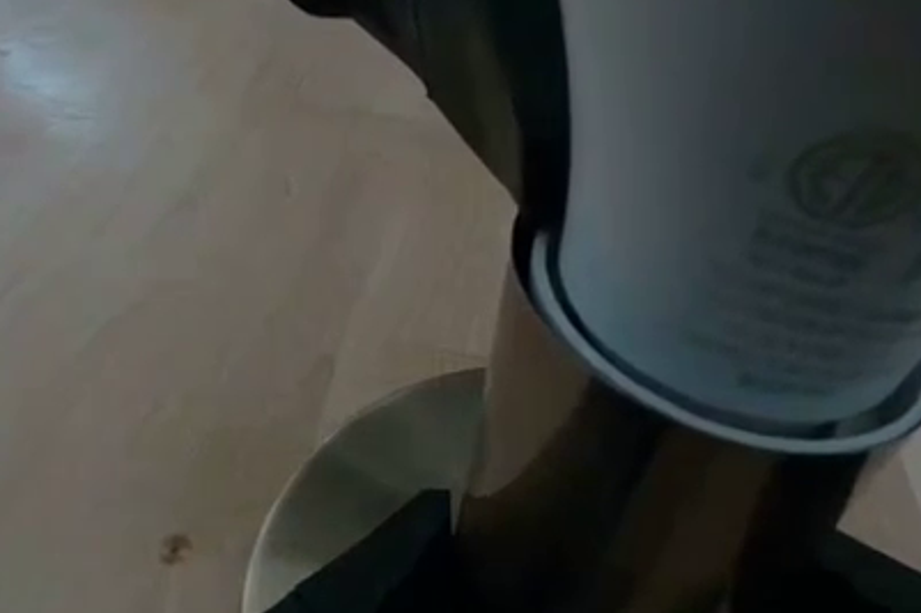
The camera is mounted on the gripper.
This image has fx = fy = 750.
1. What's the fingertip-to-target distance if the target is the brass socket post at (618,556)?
3.2 cm
